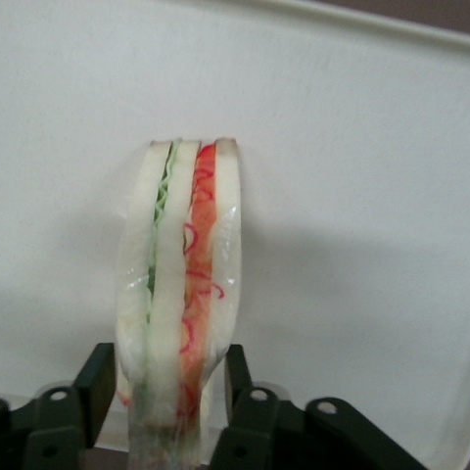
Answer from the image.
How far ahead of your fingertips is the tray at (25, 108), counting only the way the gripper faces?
Around 2.2 in forward.

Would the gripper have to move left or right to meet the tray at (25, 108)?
Easy: left.

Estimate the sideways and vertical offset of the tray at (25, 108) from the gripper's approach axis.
Move the gripper 3.1 in left and 4.5 in up.

